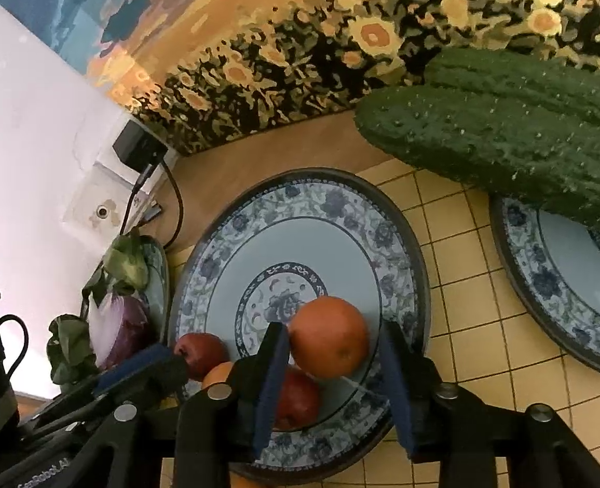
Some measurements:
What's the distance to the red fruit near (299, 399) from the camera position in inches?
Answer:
Around 5.0 in.
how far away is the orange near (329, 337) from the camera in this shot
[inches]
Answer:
Around 4.8 in.
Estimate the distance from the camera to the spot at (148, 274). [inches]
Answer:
Around 11.4 in.
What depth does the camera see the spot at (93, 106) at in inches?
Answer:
Around 11.2 in.
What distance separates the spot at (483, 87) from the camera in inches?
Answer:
Around 4.1 in.
